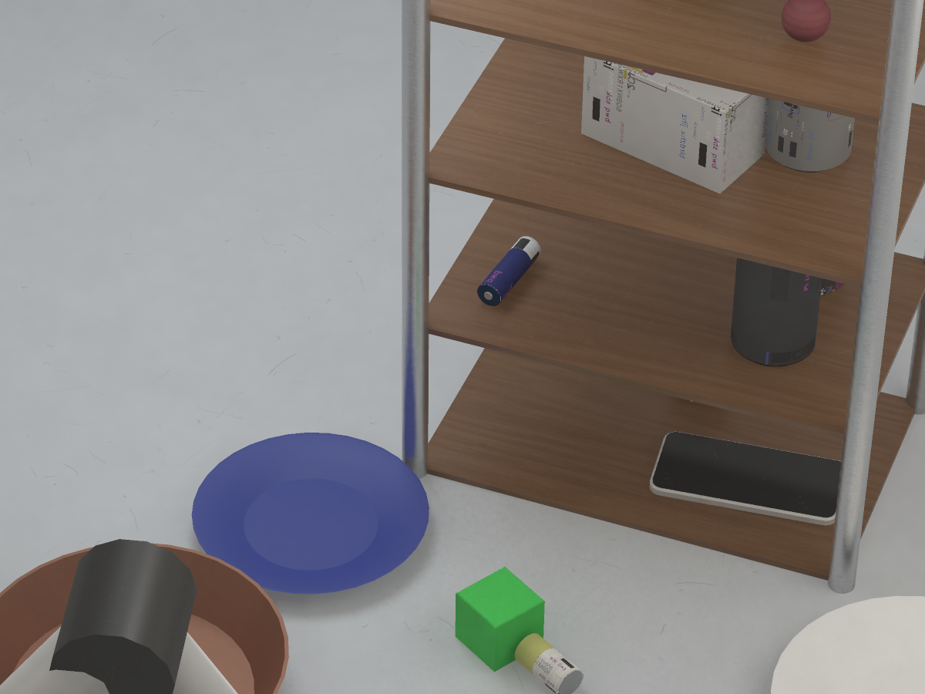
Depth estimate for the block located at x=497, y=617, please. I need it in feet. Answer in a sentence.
Along the camera's viewing axis, the block located at x=497, y=617 is 8.4 feet out.
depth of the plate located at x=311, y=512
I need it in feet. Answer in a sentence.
In this image, the depth of the plate located at x=311, y=512 is roughly 8.9 feet.
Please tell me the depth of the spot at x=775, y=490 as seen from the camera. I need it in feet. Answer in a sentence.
From the lens, the spot at x=775, y=490 is about 8.9 feet away.
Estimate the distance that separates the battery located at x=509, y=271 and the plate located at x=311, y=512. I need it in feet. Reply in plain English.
Straight-line distance, the battery located at x=509, y=271 to the plate located at x=311, y=512: 0.8 feet.
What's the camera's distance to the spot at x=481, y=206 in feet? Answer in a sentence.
Relative to the camera, the spot at x=481, y=206 sits at a depth of 9.9 feet.
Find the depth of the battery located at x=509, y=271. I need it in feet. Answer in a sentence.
In this image, the depth of the battery located at x=509, y=271 is roughly 8.8 feet.
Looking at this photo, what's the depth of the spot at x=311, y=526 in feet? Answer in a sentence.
In this image, the depth of the spot at x=311, y=526 is roughly 8.9 feet.
